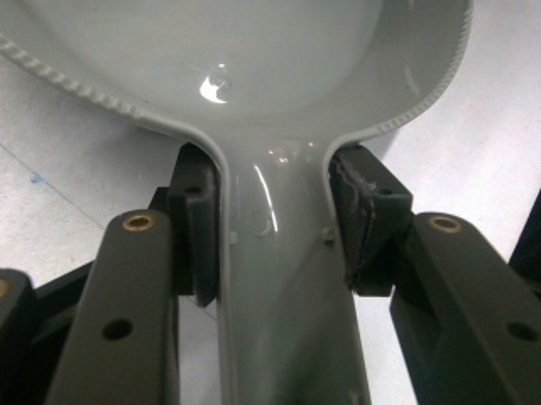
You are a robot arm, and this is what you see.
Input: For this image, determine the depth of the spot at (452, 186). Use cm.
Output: 16.1
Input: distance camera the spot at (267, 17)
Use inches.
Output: 5.3
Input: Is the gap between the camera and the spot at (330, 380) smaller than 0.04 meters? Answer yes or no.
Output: No.
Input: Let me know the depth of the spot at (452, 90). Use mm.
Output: 172
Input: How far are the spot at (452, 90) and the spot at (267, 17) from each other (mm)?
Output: 93
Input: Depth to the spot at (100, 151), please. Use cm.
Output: 11.0
